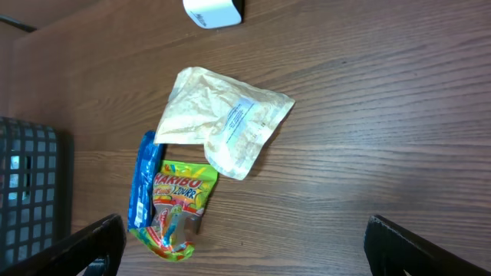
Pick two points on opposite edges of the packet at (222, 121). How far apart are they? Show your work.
Physical size ≈ 13.6 cm
Edges: (207, 159), (239, 81)
Size in pixels = √((239 - 207)² + (159 - 81)²) = 84 px
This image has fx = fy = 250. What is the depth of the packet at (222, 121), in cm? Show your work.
Depth = focal length × physical size / size in pixels = 250 × 13.6 / 84 = 40.5 cm
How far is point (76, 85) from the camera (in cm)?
63.9
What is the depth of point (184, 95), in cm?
42.3
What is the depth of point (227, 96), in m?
0.380
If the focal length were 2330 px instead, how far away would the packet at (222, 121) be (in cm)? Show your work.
Depth = focal length × physical size / size in pixels = 2330 × 13.6 / 84 = 377.2 cm
